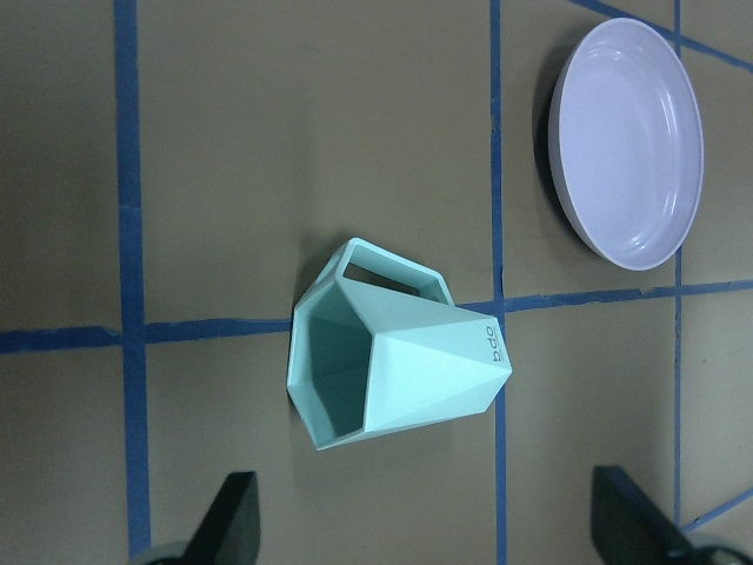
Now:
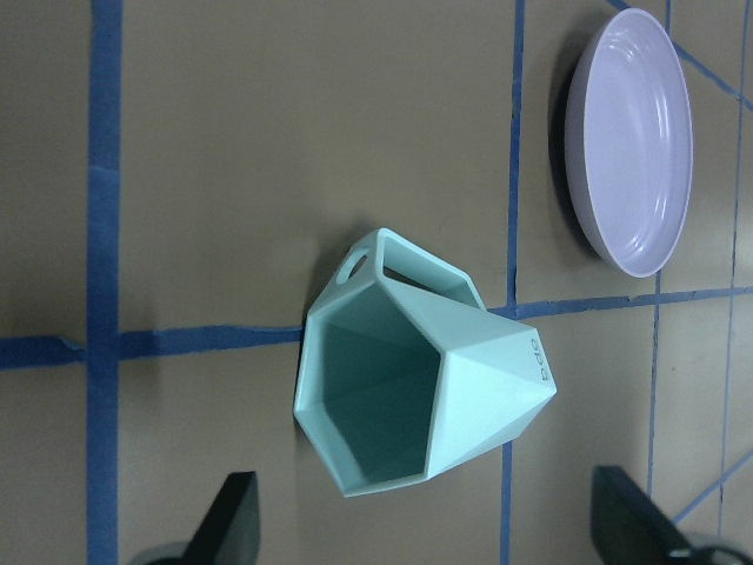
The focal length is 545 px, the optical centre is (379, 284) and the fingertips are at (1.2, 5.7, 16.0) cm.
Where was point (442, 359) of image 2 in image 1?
[373, 340]
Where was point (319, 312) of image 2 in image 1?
[302, 307]
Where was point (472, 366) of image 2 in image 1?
[408, 347]
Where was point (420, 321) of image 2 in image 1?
[362, 311]
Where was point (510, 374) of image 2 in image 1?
[454, 355]
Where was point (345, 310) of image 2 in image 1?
[321, 304]
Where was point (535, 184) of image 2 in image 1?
[521, 190]
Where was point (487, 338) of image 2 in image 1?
[429, 324]
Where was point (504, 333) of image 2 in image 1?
[451, 321]
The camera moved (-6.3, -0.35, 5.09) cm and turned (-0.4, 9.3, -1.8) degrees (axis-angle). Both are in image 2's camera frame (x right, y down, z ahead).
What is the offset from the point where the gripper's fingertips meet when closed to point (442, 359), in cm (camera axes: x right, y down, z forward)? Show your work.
Same point in image 1: (373, 340)
Lens distortion: small
With the camera's turn undone = (373, 340) rotated by (0.4, -9.3, 1.8) degrees = (282, 335)
Parallax in x = 282 - 442 = -160 px
Pixels from centre = 282 - 379 = -97 px
Depth = (focal length · move right - pixels from centre · move ahead) / parallax = (545 · (-6.3) - (-97) · 5.09) / (-160) = (-3433.5 - (-493.73)) / (-160) = -2939.77 / (-160) = 18.4 cm
Right of the camera = (x - centre x) · depth / focal length = (442 - 379) · 18.4 / 545 = 2.1 cm
Down from the camera = (y - centre y) · depth / focal length = (359 - 284) · 18.4 / 545 = 2.5 cm
From the fingertips = (right, down, depth) - fingertips = (2.1, 2.5, 18.4) - (1.2, 5.7, 16.0) = (0.9, -3.2, 2.4) cm
Would the fingertips close on that exact spot? no
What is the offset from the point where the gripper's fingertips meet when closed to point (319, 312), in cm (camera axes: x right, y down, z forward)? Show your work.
Same point in image 1: (302, 307)
Lens distortion: small
With the camera's turn undone = (302, 307) rotated by (0.4, -9.3, 1.8) degrees = (208, 300)
Parallax in x = 208 - 319 = -111 px
Pixels from centre = 208 - 379 = -171 px
Depth = (focal length · move right - pixels from centre · move ahead) / parallax = (545 · (-6.3) - (-171) · 5.09) / (-111) = (-3433.5 - (-870.39)) / (-111) = -2563.11 / (-111) = 23.1 cm
Right of the camera = (x - centre x) · depth / focal length = (319 - 379) · 23.1 / 545 = -2.5 cm
Down from the camera = (y - centre y) · depth / focal length = (312 - 284) · 23.1 / 545 = 1.2 cm
From the fingertips = (right, down, depth) - fingertips = (-2.5, 1.2, 23.1) - (1.2, 5.7, 16.0) = (-3.7, -4.5, 7.1) cm
Would the fingertips close on that exact spot? no
